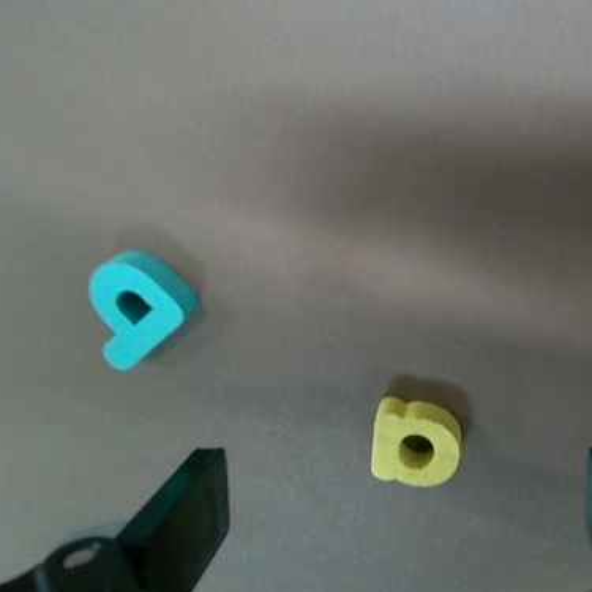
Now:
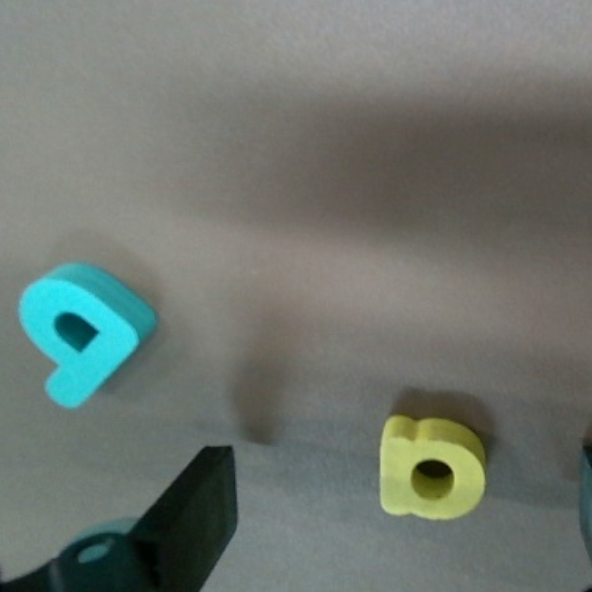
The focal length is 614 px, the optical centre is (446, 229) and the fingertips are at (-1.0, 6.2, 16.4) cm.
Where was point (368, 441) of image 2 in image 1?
[364, 416]
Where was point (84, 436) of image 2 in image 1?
[129, 394]
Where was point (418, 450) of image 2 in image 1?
[405, 426]
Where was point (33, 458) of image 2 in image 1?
[85, 410]
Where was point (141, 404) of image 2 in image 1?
[178, 372]
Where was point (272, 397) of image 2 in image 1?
[286, 373]
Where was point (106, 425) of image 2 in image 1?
[148, 387]
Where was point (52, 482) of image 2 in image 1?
[97, 433]
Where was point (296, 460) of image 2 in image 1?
[302, 428]
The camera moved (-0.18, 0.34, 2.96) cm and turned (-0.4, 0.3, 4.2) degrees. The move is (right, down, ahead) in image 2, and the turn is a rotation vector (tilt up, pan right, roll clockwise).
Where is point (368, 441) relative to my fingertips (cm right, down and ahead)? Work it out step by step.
Same point in image 1: (364, 416)
Lens distortion: small
Corrected for the turn = (364, 416) rotated by (0.4, -0.3, -4.2) degrees = (375, 417)
Parallax in y = 417 − 441 = -24 px
Pixels from centre = 417 − 229 = 188 px
Depth = (focal length × move down − pixels from centre × move ahead) / parallax = (614 × 0.34 − 188 × 2.96) / (-24) = (208.76 − 556.48) / (-24) = -347.72 / (-24) = 14.5 cm
Right of the camera = (x − centre x) × depth / focal length = (368 − 446) × 14.5 / 614 = -1.8 cm
Down from the camera = (y − centre y) × depth / focal length = (441 − 229) × 14.5 / 614 = 5.0 cm
Offset = (right, down, depth) − fingertips = (-1.8, 5.0, 14.5) − (-1.0, 6.2, 16.4) = (-0.8, -1.2, -1.9) cm
Between the fingers? maybe
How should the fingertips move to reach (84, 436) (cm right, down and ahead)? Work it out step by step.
Same point in image 1: (129, 394)
Lens distortion: small
Corrected for the turn = (129, 394) rotated by (0.4, -0.3, -4.2) degrees = (138, 413)
Parallax in x = 138 − 84 = 54 px
Pixels from centre = 138 − 446 = -308 px
Depth = (focal length × move right − pixels from centre × move ahead) / parallax = (614 × (-0.18) − (-308) × 2.96) / 54 = (-110.52 − (-911.68)) / 54 = 801.16 / 54 = 14.8 cm
Right of the camera = (x − centre x) × depth / focal length = (84 − 446) × 14.8 / 614 = -8.7 cm
Down from the camera = (y − centre y) × depth / focal length = (436 − 229) × 14.8 / 614 = 5.0 cm
Offset = (right, down, depth) − fingertips = (-8.7, 5.0, 14.8) − (-1.0, 6.2, 16.4) = (-7.7, -1.2, -1.6) cm
Between the fingers? no
